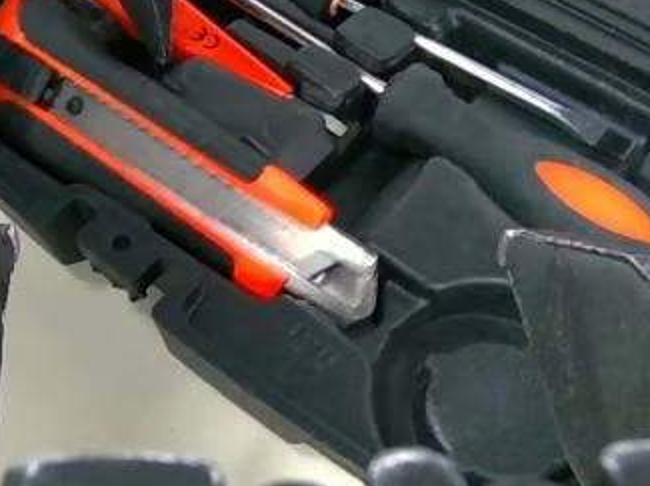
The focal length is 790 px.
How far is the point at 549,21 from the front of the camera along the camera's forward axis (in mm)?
231

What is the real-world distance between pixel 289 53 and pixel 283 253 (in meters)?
0.070

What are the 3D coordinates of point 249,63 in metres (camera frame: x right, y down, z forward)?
(-0.022, -0.051, 0.224)

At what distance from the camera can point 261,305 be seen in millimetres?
183

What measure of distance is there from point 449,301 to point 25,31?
0.135 metres

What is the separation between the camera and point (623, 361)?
8.1cm

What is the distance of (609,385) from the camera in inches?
3.32

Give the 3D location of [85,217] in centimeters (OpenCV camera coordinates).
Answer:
(-6.0, -0.7, 19.2)

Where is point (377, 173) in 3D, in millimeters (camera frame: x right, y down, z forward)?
(13, -19, 220)

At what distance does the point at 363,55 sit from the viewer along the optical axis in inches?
9.01

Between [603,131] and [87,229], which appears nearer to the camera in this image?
[87,229]

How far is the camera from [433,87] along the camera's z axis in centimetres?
22.1

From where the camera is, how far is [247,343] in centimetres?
17.8

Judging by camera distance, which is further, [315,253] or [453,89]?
[453,89]

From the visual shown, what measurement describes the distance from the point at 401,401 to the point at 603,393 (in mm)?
94

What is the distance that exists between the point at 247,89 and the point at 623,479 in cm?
17.8

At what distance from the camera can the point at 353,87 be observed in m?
0.220

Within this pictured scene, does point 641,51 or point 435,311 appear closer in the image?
point 435,311

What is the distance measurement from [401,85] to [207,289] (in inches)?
3.20

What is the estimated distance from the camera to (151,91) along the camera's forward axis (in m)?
0.208
